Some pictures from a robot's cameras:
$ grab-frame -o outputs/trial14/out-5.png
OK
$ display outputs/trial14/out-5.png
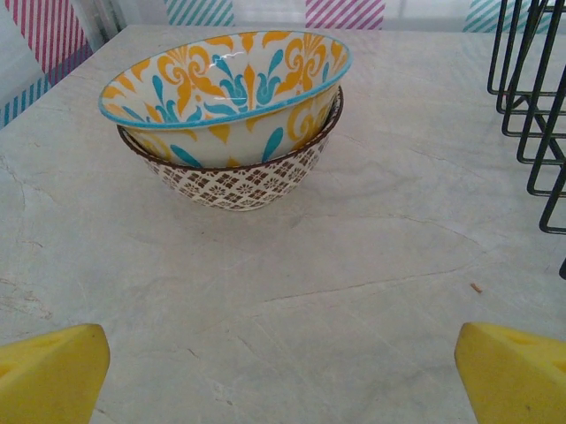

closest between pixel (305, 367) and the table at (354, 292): pixel (305, 367)
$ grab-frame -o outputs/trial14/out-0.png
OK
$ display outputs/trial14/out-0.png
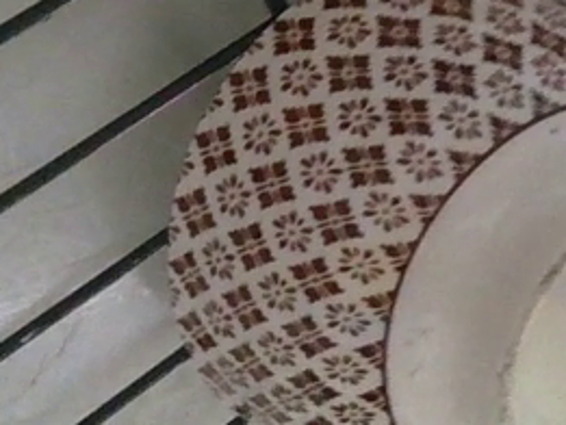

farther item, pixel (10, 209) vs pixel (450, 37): pixel (10, 209)
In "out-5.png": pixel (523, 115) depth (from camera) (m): 0.26
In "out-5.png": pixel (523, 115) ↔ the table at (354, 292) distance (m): 0.21
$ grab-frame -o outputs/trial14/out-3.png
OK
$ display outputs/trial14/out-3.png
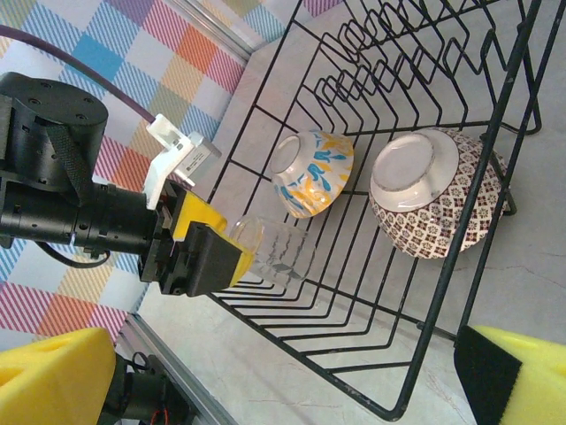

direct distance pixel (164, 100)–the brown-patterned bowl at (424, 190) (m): 0.74
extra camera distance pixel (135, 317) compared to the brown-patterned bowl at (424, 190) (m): 0.52
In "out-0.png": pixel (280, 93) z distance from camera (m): 0.15
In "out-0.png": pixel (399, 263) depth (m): 0.14
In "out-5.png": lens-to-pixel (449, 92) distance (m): 0.29
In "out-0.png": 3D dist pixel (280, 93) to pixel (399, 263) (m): 0.04
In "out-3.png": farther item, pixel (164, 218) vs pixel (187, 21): pixel (187, 21)
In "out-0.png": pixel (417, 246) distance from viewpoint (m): 0.13
